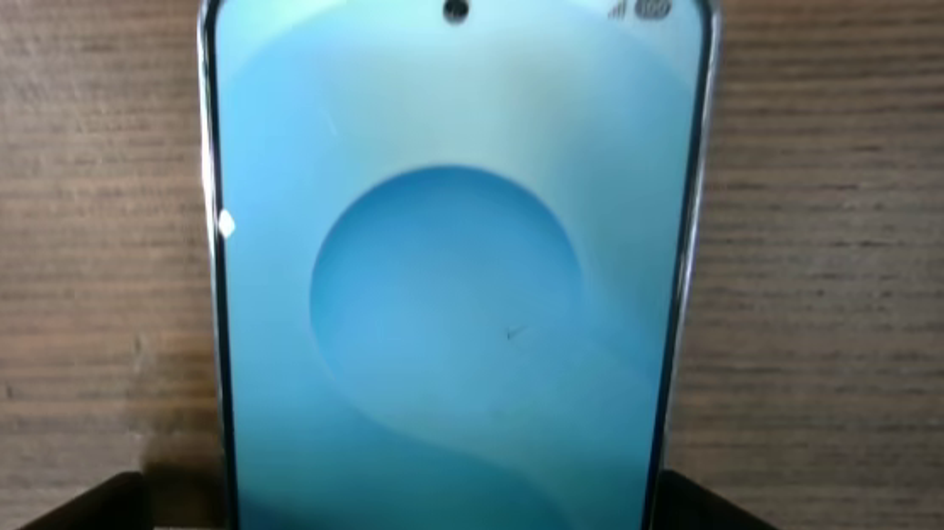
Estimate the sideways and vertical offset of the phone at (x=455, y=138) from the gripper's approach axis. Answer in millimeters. right by 8 millimeters / up by 60 millimeters
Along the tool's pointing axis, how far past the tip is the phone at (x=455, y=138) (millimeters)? ~6 millimeters
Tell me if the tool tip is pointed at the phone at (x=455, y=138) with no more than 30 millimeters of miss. nope
